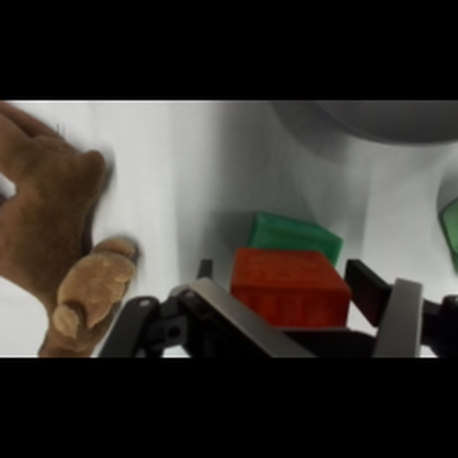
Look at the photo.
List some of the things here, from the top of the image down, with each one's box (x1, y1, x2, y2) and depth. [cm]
dark gray bowl: [317, 100, 458, 145]; 16.6 cm
brown stuffed animal: [0, 102, 135, 358]; 17.2 cm
green object: [249, 213, 344, 266]; 16.1 cm

